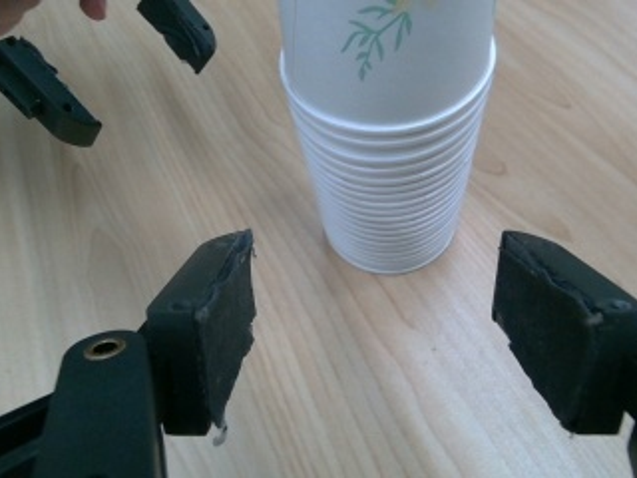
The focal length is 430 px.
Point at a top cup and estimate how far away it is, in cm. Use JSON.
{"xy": [385, 56], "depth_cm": 11.1}
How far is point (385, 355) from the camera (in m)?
0.206
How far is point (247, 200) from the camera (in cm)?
25.7
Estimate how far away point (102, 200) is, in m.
0.269
